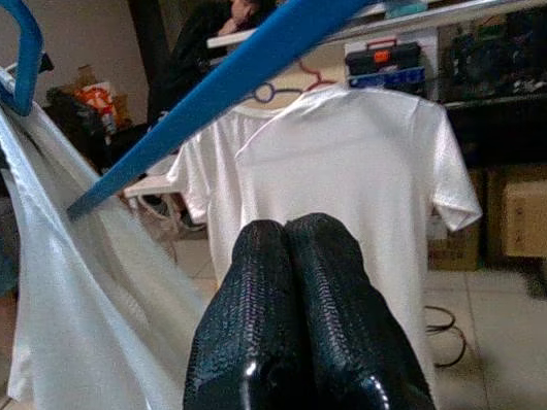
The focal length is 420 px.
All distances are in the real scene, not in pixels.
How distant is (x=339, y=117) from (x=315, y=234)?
65.7 centimetres

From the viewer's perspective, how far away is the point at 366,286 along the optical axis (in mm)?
68

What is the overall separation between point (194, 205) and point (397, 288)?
0.445m

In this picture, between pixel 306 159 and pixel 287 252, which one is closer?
pixel 287 252

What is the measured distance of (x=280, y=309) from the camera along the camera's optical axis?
0.064m

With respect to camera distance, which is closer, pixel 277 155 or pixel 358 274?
pixel 358 274

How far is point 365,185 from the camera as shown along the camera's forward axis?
2.431 ft

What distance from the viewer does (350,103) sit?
0.699 m

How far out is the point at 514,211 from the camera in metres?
1.181

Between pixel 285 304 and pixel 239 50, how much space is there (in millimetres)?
65

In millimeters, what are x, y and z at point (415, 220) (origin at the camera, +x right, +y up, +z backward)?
(253, -28, -753)

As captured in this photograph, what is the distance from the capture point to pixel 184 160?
0.875 metres

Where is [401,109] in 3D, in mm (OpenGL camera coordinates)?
(209, 156, -681)

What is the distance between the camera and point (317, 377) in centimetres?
6.1

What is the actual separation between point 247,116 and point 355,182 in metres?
0.251

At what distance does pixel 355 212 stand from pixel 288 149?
0.549 ft

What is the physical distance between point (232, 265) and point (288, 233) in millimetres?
17

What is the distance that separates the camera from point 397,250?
0.757 m

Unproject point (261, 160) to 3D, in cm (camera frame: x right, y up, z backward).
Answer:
(-2.2, 8.5, -78.1)

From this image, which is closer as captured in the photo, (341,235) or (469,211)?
(341,235)

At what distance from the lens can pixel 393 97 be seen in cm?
67.8
